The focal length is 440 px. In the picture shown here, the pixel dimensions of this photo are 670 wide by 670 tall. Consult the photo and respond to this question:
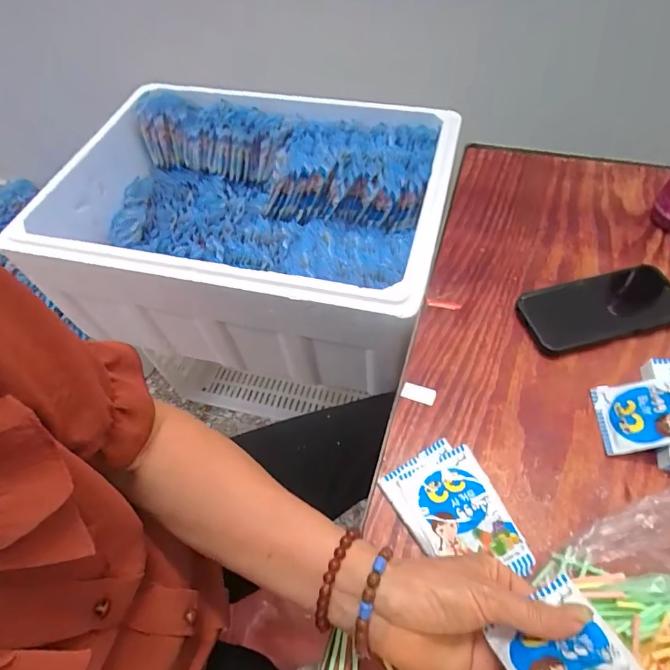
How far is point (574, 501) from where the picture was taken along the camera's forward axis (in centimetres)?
35.3

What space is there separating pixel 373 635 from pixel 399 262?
0.515 m

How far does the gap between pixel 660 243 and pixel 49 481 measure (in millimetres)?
642

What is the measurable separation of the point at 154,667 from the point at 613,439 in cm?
41.2

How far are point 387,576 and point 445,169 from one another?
559mm

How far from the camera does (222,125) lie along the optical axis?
2.489ft

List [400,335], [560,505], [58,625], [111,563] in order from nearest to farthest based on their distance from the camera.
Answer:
[58,625]
[111,563]
[560,505]
[400,335]

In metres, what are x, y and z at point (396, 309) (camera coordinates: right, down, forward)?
(0.070, -0.028, 0.493)

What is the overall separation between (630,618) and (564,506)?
86 mm

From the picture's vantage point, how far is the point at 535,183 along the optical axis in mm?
603

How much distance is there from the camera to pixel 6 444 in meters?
0.200

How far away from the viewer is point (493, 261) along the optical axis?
521 millimetres

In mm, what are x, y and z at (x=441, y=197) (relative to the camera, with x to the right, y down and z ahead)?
(147, -187, 604)

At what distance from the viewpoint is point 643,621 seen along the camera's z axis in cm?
28.2

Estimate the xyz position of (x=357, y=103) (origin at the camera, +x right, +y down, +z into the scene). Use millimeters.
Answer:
(37, -375, 732)

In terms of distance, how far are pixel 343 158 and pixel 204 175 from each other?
11.22 inches

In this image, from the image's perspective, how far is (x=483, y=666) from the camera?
0.844 ft

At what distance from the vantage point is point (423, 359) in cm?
44.9

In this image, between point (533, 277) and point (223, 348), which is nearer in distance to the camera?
point (533, 277)

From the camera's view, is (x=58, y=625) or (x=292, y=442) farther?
(x=292, y=442)

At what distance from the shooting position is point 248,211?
787 mm

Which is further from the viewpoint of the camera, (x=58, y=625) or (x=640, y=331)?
(x=640, y=331)

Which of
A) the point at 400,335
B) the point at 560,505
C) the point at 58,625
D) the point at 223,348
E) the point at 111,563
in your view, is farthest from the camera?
the point at 223,348
